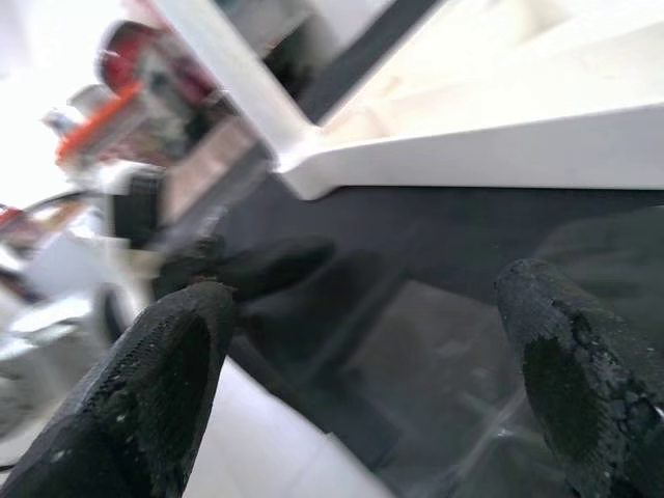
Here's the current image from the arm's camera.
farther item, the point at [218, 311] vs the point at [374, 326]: the point at [374, 326]
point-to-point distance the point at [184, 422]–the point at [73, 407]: 0.7 inches
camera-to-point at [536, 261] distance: 3.6 inches
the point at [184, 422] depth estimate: 2.9 inches
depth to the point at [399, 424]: 6.2 inches
